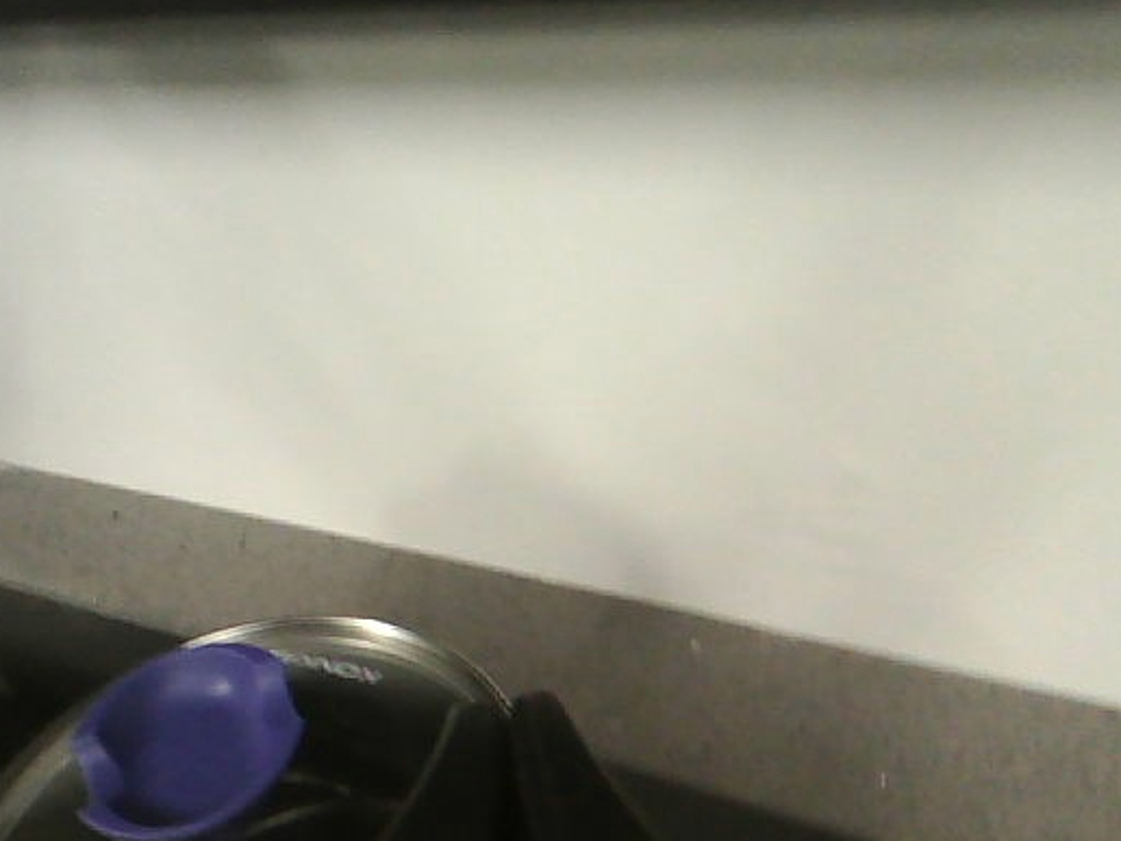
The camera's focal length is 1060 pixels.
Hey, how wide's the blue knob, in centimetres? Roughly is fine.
around 6 cm
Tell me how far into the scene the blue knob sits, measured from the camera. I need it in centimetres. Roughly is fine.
around 28 cm
